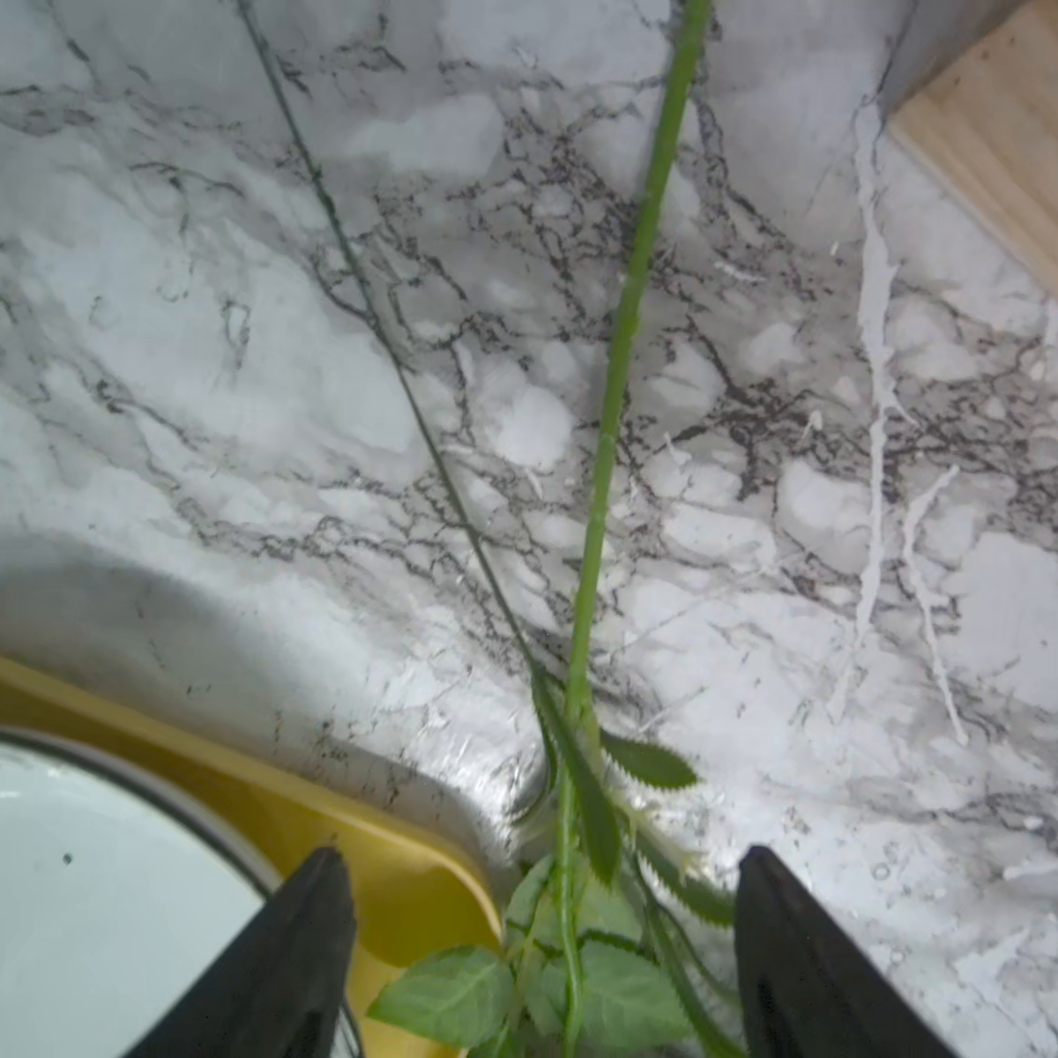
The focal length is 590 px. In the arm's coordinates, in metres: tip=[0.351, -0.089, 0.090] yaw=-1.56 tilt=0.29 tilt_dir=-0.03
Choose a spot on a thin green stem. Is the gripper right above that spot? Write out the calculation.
Thin green stem: pixel (592, 538)
Spot straight below the gripper: (528, 669)
Gap right in the picture ~ 0.018 m
Gap up in the picture ~ 0.037 m
Picture right, in the arm's axes = (cos(yaw), sin(yaw)) = (cos(-1.56), sin(-1.56)) = (0.011, -1.000)
Picture up, in the arm's axes = (-sin(yaw), cos(yaw)) = (1.000, 0.011)
Move = gap right * picture right + gap up * picture up = 0.018 * (0.011, -1.000) + 0.037 * (1.000, 0.011) = (0.037, -0.018) m
New position = tip + move = (0.351, -0.089) + (0.037, -0.018) = (0.388, -0.107) m
Length of the move = sqrt(0.037**2 + (-0.018)**2) = 0.041 m
Lined up (within 0.02 m)? 0.041 >= 0.02, so no
